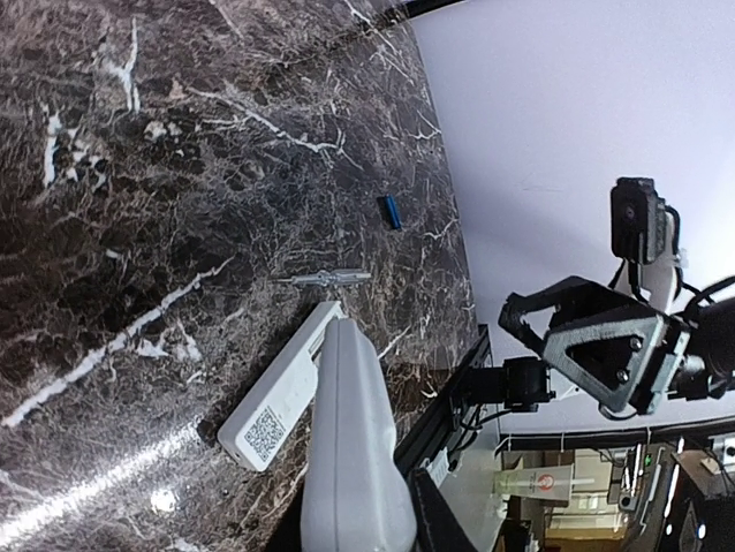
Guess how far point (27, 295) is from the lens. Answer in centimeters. 13.5
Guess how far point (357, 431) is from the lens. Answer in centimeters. 7.6
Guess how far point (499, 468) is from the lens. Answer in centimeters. 83.7
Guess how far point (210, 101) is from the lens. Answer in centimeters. 24.6
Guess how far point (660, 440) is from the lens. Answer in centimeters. 64.8
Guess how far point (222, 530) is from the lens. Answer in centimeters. 20.7
